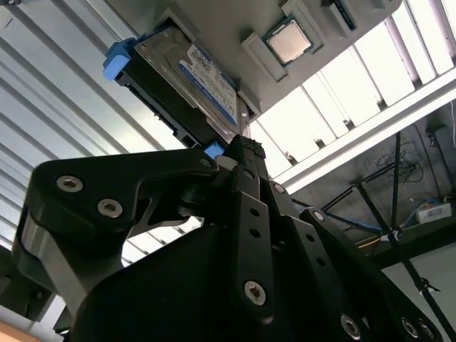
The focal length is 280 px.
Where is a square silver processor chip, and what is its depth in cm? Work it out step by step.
Location: (288, 42)
Edges: (278, 28), (299, 56)
Size in pixels = √((299 - 278)² + (56 - 28)²) = 35 px
Actual size ≈ 3.3 cm
Depth = focal length × actual size / size in pixels = 280 × 3.3 / 35 = 26.4 cm
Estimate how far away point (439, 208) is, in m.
1.390
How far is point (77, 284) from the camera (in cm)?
6.2
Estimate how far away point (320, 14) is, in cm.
26.2
